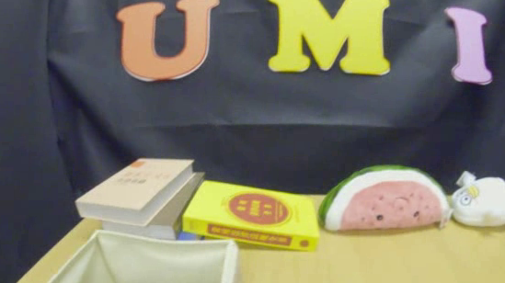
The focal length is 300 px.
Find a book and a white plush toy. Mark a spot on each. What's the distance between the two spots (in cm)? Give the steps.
Book: at (246, 213), depth ≈ 58.9 cm
White plush toy: at (487, 202), depth ≈ 57.6 cm
Offset in the image plane ≈ 57.0 cm
Depth offset = 58.9 − 57.6 = 1.3 cm
Distance = √(offset in the image plane² + depth offset²) = √(57.0² + 1.3²) = 57.0 cm
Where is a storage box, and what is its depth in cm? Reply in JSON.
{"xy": [184, 268], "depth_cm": 33.5}
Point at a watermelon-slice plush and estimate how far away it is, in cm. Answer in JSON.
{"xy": [388, 198], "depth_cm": 58.9}
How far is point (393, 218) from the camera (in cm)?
59.7
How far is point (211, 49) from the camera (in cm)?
79.5
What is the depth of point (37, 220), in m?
0.808
